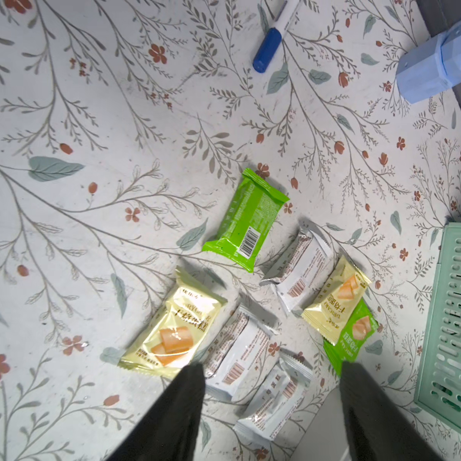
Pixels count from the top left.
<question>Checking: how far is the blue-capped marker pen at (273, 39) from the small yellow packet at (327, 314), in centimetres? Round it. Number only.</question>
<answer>27</answer>
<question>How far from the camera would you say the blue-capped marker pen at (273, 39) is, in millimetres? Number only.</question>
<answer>249</answer>
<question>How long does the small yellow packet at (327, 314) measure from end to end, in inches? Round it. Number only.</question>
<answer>3</answer>
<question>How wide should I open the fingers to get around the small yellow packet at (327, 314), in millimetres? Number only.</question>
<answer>42</answer>
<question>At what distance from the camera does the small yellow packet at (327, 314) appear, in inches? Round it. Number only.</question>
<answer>11</answer>
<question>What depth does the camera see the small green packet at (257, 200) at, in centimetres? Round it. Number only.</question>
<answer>25</answer>
